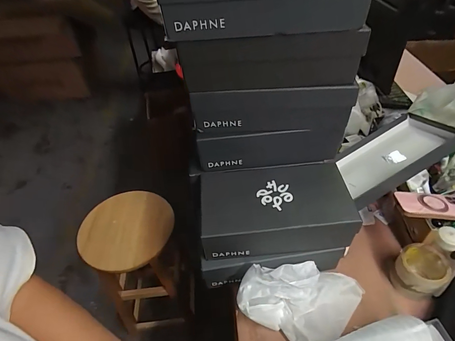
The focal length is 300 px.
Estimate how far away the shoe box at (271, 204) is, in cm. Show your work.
Endpoints: (200, 221), (356, 206)
Actual span ≈ 32.6 cm
Span in pixels = √((356 − 200)² + (221 − 206)²) = 157 px
Distance = focal length × actual span ÷ span in pixels = 300 × 32.6 ÷ 157 = 62.3 cm
